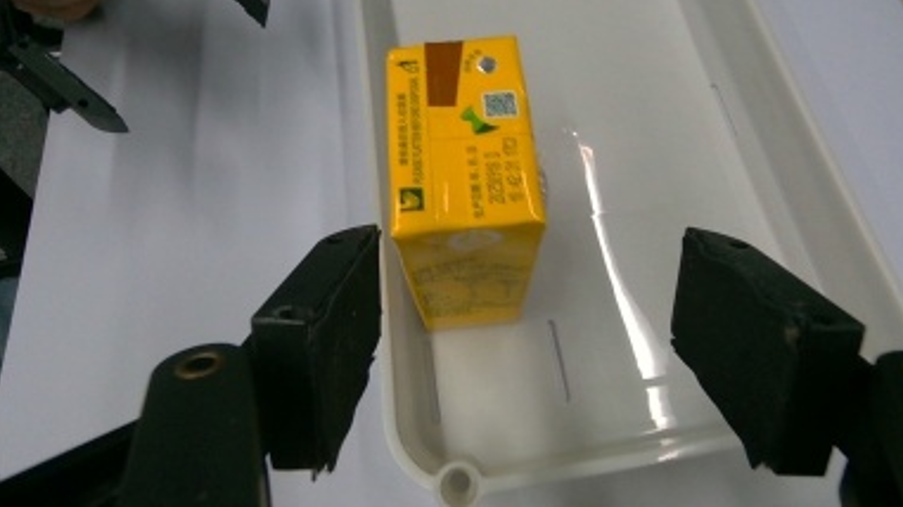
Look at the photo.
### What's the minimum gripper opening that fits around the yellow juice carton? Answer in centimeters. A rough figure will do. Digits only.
4

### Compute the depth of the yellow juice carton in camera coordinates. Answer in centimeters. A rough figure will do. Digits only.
14

